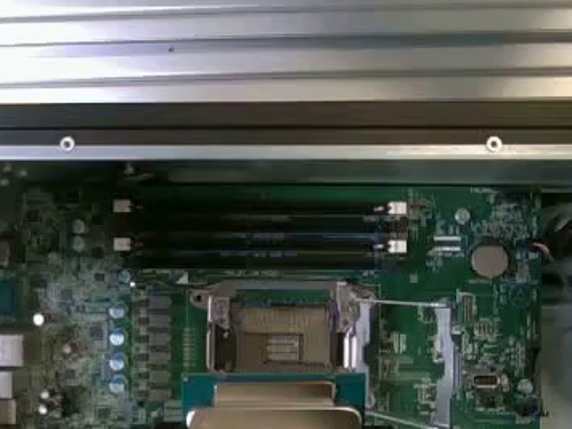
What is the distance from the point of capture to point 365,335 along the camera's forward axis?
34.2 cm

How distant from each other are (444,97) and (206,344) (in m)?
0.201

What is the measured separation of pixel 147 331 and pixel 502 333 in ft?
0.646

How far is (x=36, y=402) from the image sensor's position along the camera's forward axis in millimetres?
335

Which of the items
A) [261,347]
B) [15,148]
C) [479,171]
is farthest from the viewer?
[261,347]

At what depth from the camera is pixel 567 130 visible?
0.212 meters

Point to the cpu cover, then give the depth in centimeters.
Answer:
[445, 368], 35.5 centimeters

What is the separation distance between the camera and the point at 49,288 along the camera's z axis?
1.131 ft

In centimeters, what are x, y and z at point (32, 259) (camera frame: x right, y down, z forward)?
(-14.3, 2.5, 34.5)

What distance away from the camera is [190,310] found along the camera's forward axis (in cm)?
34.8

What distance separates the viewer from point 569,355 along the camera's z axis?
0.374 m

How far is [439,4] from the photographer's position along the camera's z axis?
393 millimetres

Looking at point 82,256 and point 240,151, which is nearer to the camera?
point 240,151

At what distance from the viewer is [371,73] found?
388 millimetres

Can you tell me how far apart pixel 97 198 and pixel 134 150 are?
0.159m

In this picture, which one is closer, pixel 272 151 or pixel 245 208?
pixel 272 151

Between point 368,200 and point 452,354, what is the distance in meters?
0.097

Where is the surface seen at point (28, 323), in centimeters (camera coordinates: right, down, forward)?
(-14.5, 6.1, 33.9)
